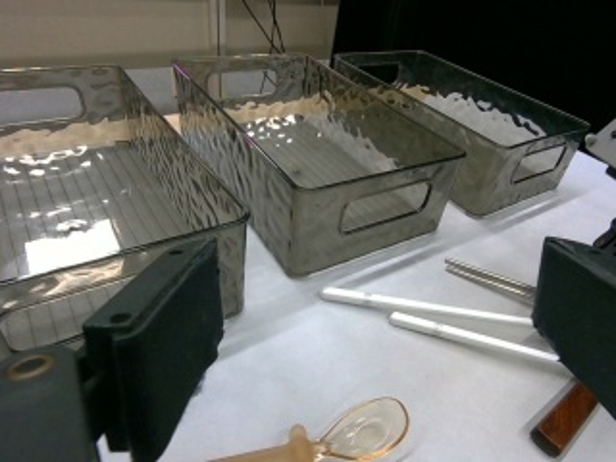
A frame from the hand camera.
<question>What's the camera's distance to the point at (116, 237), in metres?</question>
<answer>0.316 metres</answer>
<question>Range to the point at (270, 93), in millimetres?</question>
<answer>498 millimetres</answer>
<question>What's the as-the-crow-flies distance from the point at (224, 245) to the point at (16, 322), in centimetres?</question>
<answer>13.0 centimetres</answer>
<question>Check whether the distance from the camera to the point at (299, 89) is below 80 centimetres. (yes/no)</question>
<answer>yes</answer>
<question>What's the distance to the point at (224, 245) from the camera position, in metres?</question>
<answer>0.229 metres</answer>
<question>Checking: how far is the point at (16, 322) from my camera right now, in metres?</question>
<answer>0.251 metres</answer>
